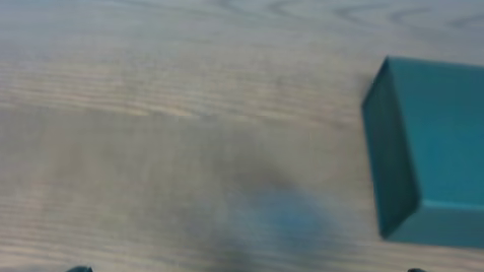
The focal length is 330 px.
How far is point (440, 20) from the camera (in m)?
0.540
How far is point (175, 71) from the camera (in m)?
0.432
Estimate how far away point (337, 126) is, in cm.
39.9
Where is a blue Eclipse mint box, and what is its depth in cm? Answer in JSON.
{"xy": [465, 122], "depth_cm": 30.1}
